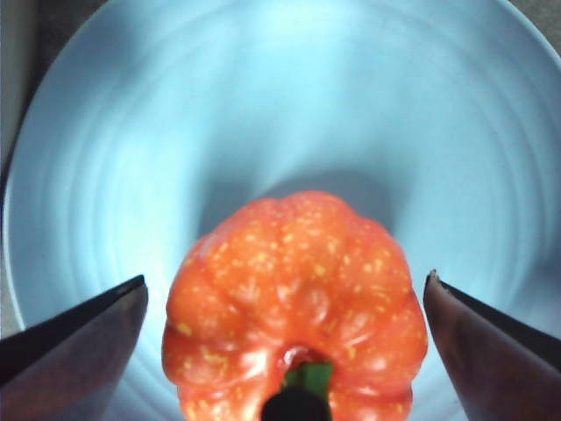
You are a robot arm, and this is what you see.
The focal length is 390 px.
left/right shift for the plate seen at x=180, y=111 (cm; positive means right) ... -4
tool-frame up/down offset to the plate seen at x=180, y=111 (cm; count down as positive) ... -5
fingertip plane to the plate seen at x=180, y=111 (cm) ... 4
